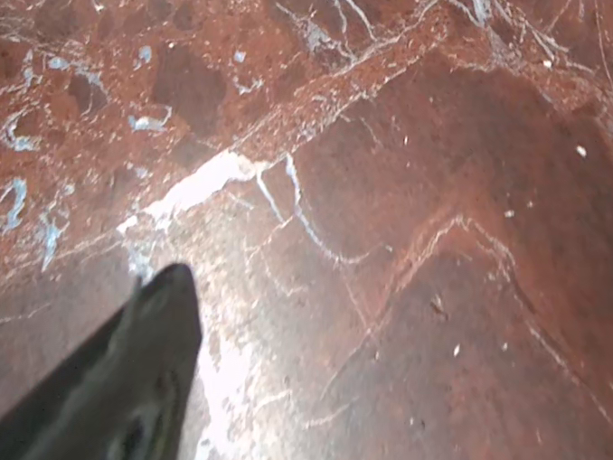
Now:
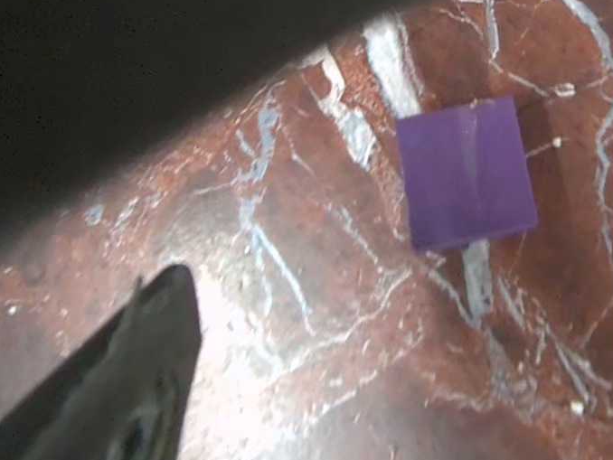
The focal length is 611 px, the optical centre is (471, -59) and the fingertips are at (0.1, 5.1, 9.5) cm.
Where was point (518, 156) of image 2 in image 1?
out of view
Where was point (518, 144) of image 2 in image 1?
out of view
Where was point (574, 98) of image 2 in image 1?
out of view
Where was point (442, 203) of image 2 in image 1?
out of view
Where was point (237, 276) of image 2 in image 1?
[322, 12]
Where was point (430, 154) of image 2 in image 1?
out of view
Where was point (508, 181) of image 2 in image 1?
out of view
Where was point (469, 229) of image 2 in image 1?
out of view
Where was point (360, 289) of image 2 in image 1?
[404, 12]
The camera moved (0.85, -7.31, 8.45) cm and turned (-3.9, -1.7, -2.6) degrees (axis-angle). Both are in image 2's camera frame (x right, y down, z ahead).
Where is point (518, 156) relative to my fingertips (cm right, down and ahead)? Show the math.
Same point in image 1: out of view, so can't triangulate
Depth by eye ≈ 14.7 cm
Right of the camera ≈ 1.1 cm
Down from the camera ≈ 4.8 cm
Offset = (right, down, depth) − fingertips = (1.1, 4.8, 14.7) − (0.1, 5.1, 9.5) = (1.0, -0.3, 5.2) cm
If I closed now, would that point be between the fingertips? no
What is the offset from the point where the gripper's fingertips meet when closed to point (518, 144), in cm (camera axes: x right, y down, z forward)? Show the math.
Same point in image 1: out of view, so can't triangulate
Depth by eye ≈ 14.8 cm
Right of the camera ≈ 1.1 cm
Down from the camera ≈ 4.6 cm
Offset = (right, down, depth) − fingertips = (1.1, 4.6, 14.8) − (0.1, 5.1, 9.5) = (1.0, -0.5, 5.3) cm
If I closed now, would that point be between the fingertips? no
